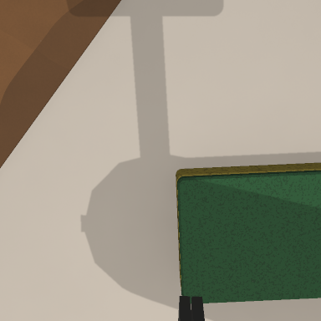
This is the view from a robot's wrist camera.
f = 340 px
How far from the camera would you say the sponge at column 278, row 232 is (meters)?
0.171
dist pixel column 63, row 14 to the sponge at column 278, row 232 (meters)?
0.156
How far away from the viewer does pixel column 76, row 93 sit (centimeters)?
18.5
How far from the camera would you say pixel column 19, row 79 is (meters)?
0.183
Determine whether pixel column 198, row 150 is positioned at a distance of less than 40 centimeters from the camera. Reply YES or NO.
YES
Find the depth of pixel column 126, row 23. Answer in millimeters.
179
